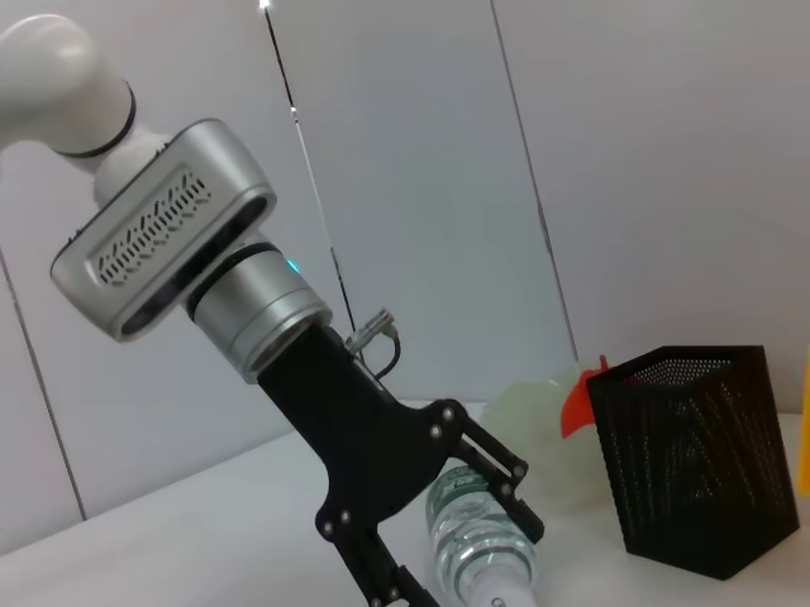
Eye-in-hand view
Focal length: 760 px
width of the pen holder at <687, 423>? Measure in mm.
96 millimeters
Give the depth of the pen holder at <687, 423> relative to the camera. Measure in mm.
401 millimeters
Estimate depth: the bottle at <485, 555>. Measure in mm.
403 millimeters
